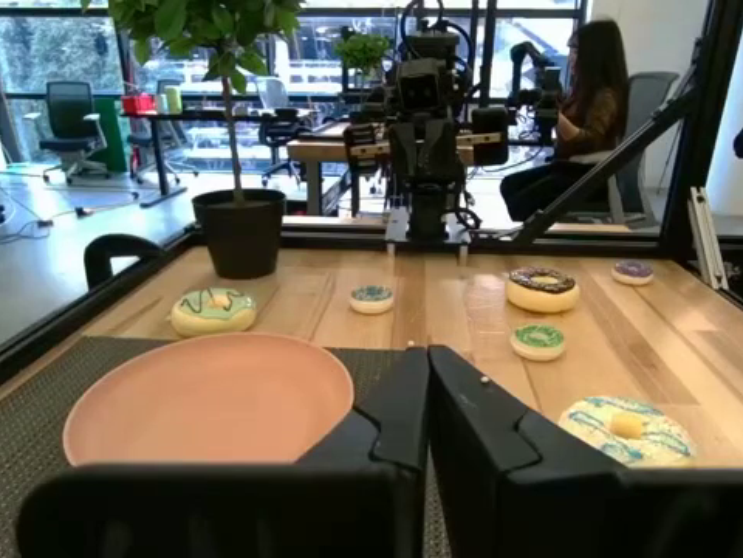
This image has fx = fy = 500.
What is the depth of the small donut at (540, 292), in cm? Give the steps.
Real size ≈ 7.7 cm
Edge pixels: (506, 289), (578, 289)
Size in the image = 578 − 506 = 72 px
Distance = focal length × real size / size in the image = 500 × 7.7 / 72 = 53.5 cm
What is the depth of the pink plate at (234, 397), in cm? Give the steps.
Real size ≈ 19.2 cm
Edge pixels: (79, 399), (351, 397)
Size in the image = √((351 − 79)² + (399 − 397)²) = 272 px
Distance = focal length × real size / size in the image = 500 × 19.2 / 272 = 35.3 cm
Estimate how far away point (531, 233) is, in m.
0.73
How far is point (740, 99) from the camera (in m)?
3.45
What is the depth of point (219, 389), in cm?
40.0
